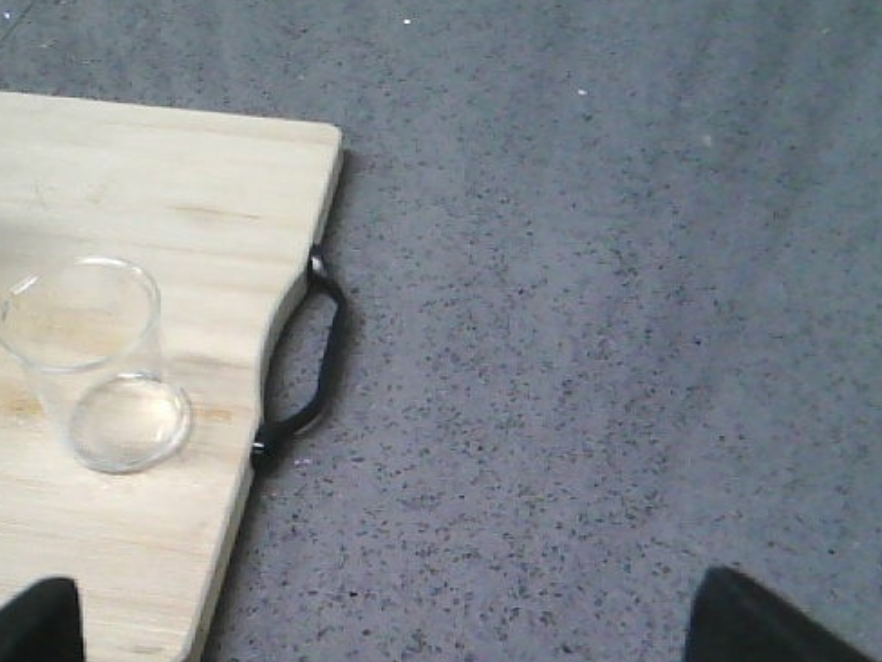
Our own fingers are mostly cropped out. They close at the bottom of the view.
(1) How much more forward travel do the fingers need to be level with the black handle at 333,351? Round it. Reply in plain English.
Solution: Along the tool axis, the black handle at 333,351 sits beyond the tool tip by 9 inches.
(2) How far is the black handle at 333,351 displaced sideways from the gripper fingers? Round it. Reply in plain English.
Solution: I need to move sideways to line up with the black handle at 333,351, and the move is 1 inch left.
